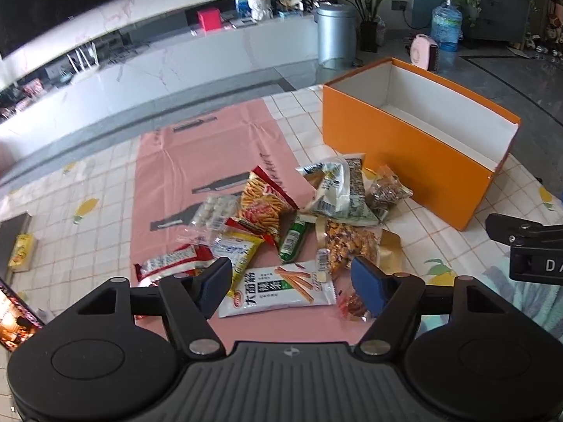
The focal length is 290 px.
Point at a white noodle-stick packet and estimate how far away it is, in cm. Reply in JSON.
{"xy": [278, 289], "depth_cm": 32.3}
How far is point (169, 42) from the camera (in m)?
1.494
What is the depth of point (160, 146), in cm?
54.6
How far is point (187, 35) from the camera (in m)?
1.546
